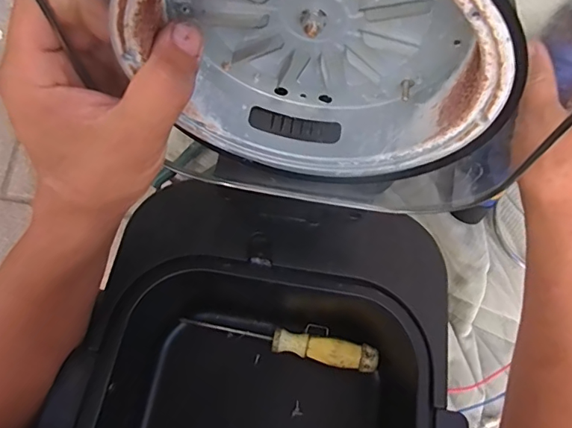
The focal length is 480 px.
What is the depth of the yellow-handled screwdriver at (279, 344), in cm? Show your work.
Opposite edges: (183, 321), (378, 360)
True size across the view ≈ 19.9 cm
Size in pixels = √((378 − 183)² + (360 − 321)²) = 199 px
Distance = focal length × true size / size in pixels = 480 × 19.9 / 199 = 48.0 cm
